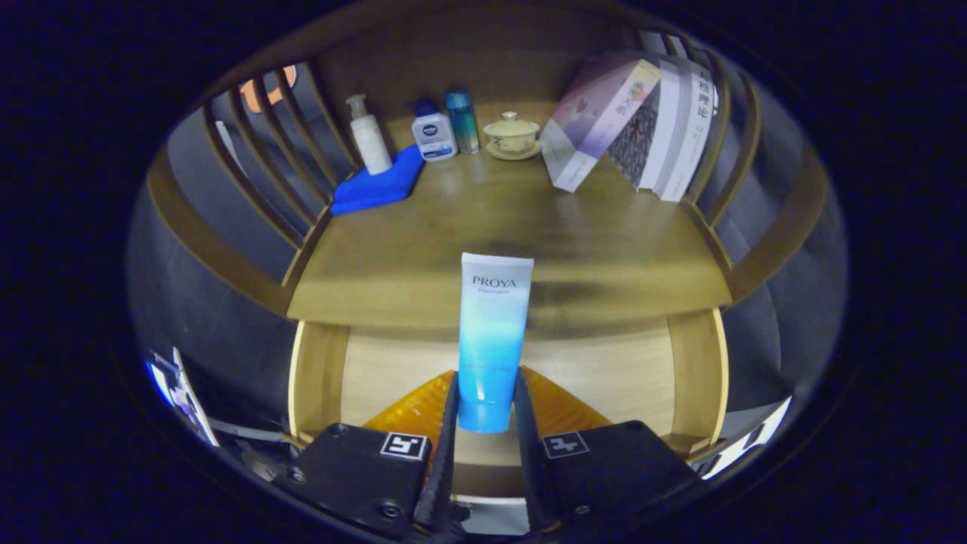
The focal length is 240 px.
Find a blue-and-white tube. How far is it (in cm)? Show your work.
Position in the image: (492, 340)
Endpoints: (459, 342), (522, 347)
Span in pixels = sqrt((522 - 459)^2 + (347 - 342)^2) = 63 px
Real span ≈ 3.2 cm
Distance = focal length * real span / span in pixels = 240 * 3.2 / 63 = 12.2 cm
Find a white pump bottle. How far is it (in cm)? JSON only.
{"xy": [369, 136], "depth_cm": 28.7}
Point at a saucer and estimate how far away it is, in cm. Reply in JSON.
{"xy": [514, 156], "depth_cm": 31.7}
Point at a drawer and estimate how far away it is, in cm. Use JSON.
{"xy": [612, 370], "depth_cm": 25.1}
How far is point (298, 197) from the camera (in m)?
0.24
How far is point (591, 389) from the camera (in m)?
0.24
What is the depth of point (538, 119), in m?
0.31
